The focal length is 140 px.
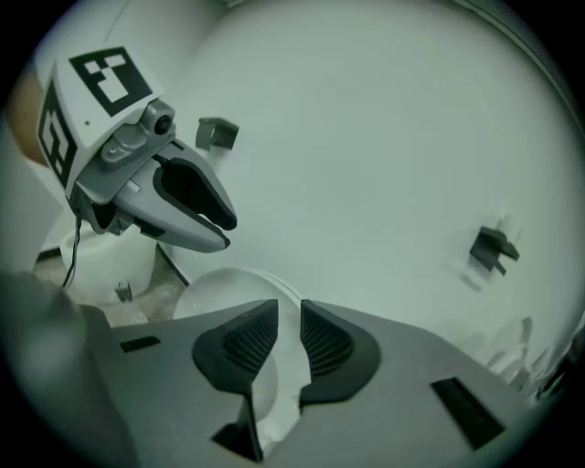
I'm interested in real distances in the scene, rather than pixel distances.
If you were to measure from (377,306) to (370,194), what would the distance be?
1.223 feet

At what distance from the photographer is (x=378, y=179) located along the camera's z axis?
33.9 centimetres

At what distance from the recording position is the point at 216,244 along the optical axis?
110 millimetres

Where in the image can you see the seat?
(219, 287)

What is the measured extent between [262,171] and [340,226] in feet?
1.10

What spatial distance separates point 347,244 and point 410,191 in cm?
24.2

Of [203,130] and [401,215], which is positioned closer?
[401,215]

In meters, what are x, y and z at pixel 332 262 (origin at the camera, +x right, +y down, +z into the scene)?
(0.130, 0.102, 0.434)

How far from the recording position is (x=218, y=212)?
0.14 m

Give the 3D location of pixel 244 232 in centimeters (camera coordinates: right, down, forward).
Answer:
(-19.9, 0.5, 55.7)

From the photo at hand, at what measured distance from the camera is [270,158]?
1.503 feet

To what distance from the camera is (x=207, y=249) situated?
0.11 meters

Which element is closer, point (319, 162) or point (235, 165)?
point (319, 162)

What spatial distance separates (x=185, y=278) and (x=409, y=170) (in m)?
1.36

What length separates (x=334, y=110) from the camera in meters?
0.34

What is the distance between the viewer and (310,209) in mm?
434

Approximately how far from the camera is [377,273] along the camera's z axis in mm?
382

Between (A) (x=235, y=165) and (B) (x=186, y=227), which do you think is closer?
(B) (x=186, y=227)
